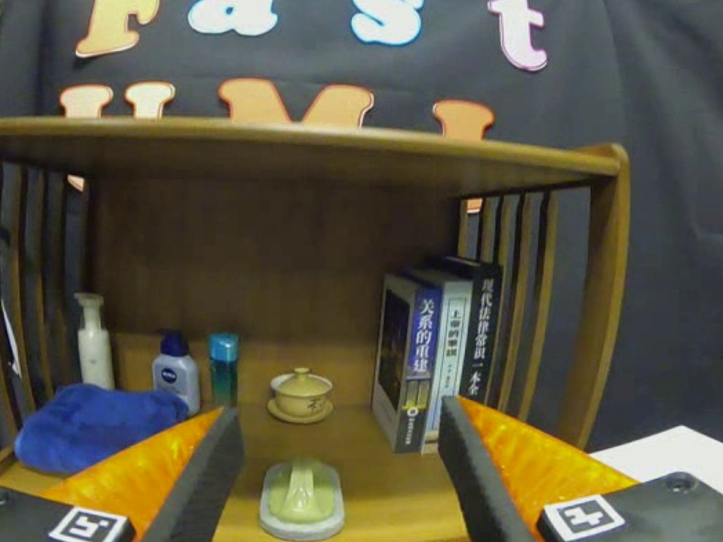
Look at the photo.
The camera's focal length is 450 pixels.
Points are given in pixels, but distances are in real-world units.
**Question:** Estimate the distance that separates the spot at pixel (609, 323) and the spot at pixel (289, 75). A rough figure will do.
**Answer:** Approx. 95 centimeters

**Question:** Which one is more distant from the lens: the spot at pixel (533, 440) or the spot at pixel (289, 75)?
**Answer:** The spot at pixel (289, 75)

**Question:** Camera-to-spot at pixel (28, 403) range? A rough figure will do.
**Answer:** Approx. 39 centimeters

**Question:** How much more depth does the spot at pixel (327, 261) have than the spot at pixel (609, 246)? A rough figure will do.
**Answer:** Approx. 32 centimeters

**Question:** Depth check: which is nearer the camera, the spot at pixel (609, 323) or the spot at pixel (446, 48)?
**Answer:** The spot at pixel (609, 323)

